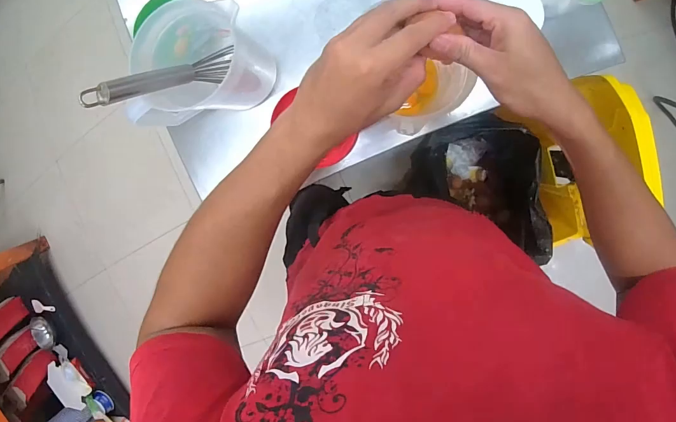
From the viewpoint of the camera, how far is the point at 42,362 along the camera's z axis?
55.38 inches

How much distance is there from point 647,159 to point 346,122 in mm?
553

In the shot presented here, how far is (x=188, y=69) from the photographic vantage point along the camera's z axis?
0.428 m

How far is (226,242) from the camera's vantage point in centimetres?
33.0

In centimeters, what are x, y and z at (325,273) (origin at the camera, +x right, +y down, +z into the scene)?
(-1.2, 6.0, 37.3)

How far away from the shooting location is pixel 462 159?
1.169m

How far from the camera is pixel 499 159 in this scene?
1.072 metres

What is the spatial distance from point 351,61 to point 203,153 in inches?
16.49

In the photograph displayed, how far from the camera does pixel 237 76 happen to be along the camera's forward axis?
0.410 metres

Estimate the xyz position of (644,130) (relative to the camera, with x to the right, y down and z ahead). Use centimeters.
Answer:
(51.7, -15.3, 50.9)

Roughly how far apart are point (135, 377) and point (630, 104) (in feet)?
2.545

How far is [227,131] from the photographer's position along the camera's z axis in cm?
60.8

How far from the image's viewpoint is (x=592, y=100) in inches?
29.42

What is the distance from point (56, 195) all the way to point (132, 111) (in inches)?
63.75

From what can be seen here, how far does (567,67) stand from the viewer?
57.3cm

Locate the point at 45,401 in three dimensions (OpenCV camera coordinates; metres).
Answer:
(-1.467, 0.894, 1.377)
